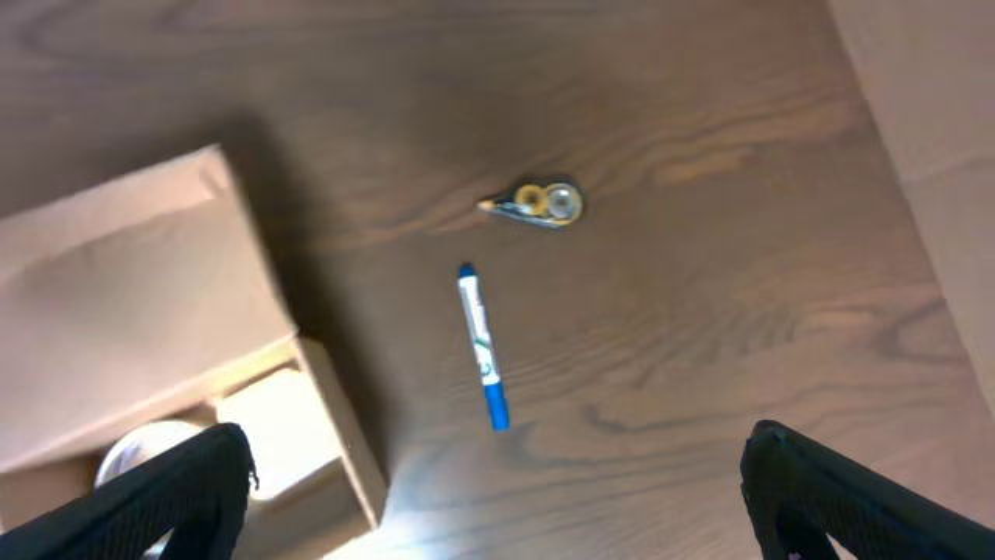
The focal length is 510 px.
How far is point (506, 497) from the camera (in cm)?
42.2
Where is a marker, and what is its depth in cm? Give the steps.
Location: (468, 274)
Edges: (464, 263), (502, 430)
Size in pixels = √((502 − 464)² + (430 − 263)²) = 171 px
Physical size ≈ 14.7 cm
Depth = focal length × physical size / size in pixels = 510 × 14.7 / 171 = 43.8 cm
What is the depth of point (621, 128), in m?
0.50
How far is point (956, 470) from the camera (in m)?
0.48
